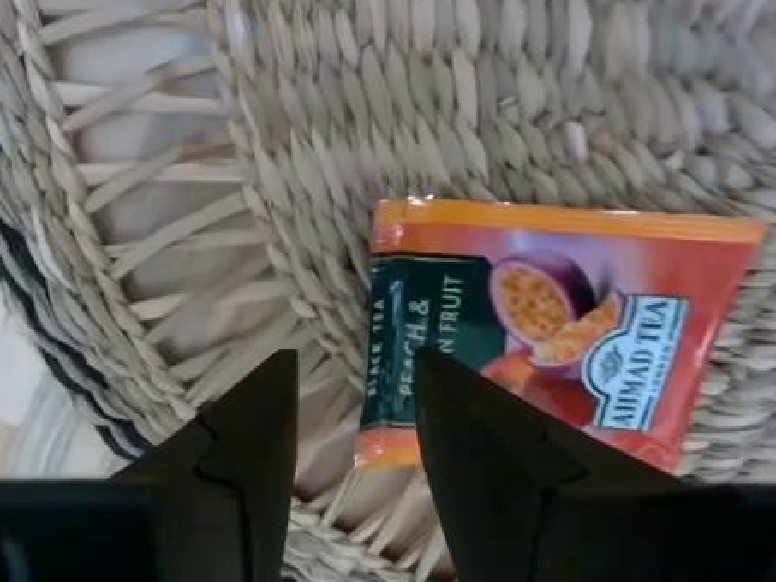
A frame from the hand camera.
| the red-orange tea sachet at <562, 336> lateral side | Right. |
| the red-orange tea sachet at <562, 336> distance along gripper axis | 0.6 cm. |
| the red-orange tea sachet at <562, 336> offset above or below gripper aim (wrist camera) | 0.5 cm up. |
